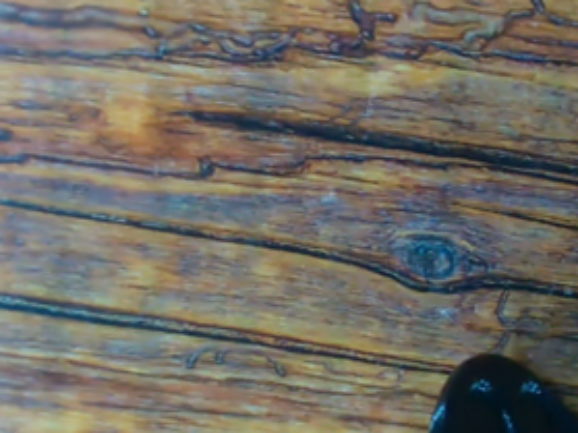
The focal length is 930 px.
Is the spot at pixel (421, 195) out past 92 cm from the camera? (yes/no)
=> no
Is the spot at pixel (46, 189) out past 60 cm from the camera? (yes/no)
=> no
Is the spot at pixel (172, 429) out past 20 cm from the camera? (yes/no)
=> yes
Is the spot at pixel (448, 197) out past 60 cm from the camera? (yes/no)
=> no
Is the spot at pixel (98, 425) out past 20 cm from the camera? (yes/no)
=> yes
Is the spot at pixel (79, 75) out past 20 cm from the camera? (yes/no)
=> yes
